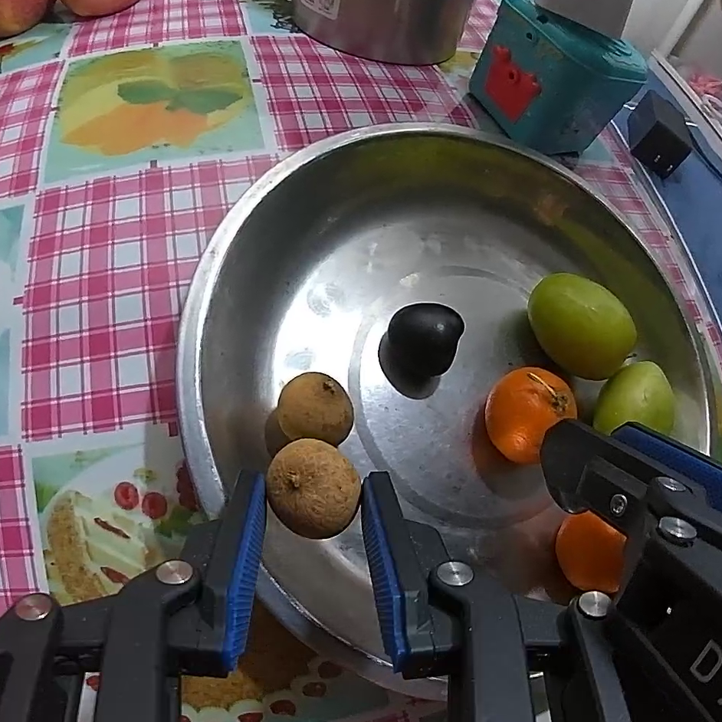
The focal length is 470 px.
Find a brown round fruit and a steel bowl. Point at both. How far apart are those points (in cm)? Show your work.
Brown round fruit: at (310, 478), depth ≈ 11.4 cm
Steel bowl: at (369, 222), depth ≈ 20.2 cm
Difference in the image plane ≈ 9.4 cm
Depth difference = 20.2 - 11.4 = 8.8 cm
Distance = √(difference in the image plane² + depth difference²) = √(9.4² + 8.8²) = 12.9 cm
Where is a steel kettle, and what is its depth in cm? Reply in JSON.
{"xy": [391, 4], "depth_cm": 22.5}
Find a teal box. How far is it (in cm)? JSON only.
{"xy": [552, 80], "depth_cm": 19.2}
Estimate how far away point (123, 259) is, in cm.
18.6
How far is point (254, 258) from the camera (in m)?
0.168
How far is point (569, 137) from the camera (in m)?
0.230
